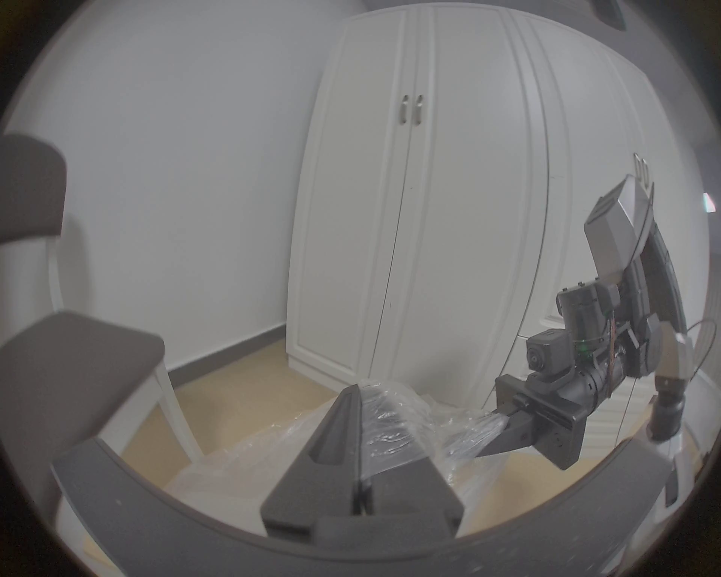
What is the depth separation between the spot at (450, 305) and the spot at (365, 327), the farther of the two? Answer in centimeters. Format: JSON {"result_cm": 12.1}
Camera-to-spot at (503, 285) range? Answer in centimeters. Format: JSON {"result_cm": 44.1}
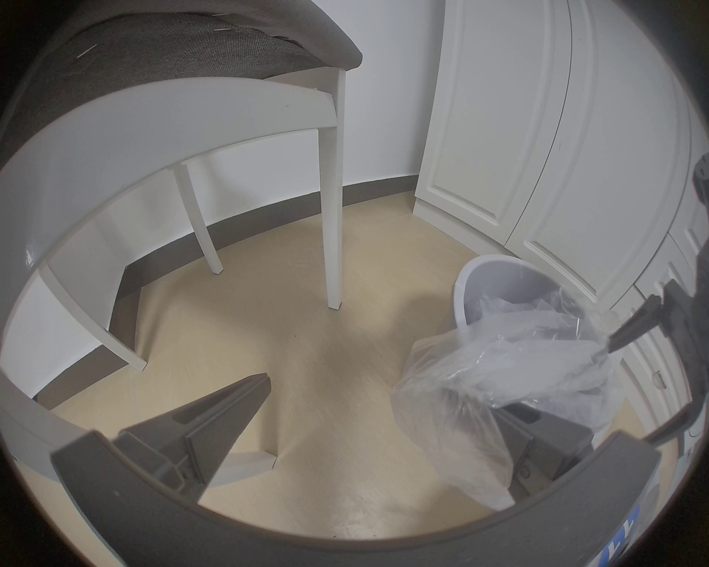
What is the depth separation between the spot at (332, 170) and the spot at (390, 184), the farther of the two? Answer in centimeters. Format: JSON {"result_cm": 66.3}
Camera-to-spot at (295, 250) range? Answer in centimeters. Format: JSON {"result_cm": 57.4}
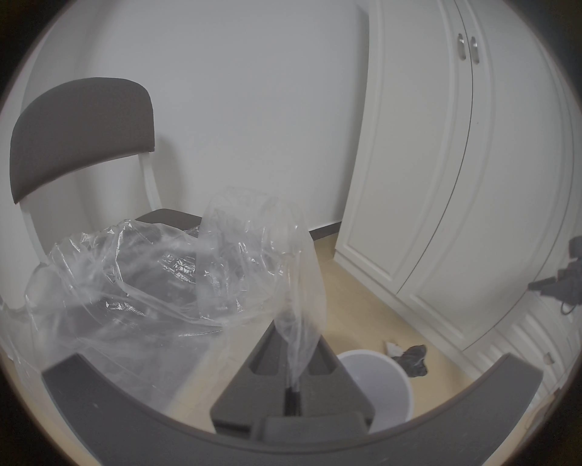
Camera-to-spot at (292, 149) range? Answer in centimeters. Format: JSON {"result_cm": 64.4}
